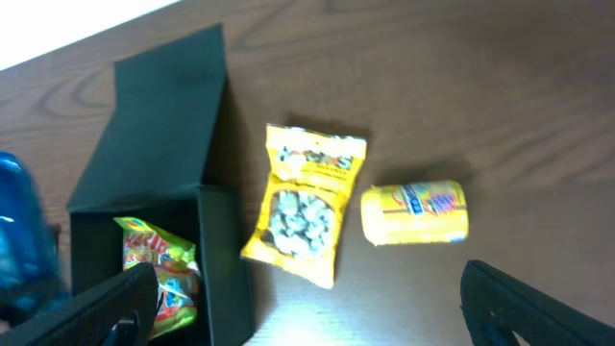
I'm wondering how far the spot at pixel (455,60) is from the spot at pixel (359,309). (in centimeters)
29.4
How far is the spot at pixel (322,211) from where the picture was taken? (in centimeters)
34.0
For the log: distance between the spot at pixel (215,112) and the spot at pixel (119,80)? (in centimeters)
22.5
Which is closer to the camera if you compare the spot at pixel (359,309) and the spot at pixel (62,154)?
spot at pixel (359,309)
Report the depth value at the spot at pixel (455,60). (in centimeters)
33.9
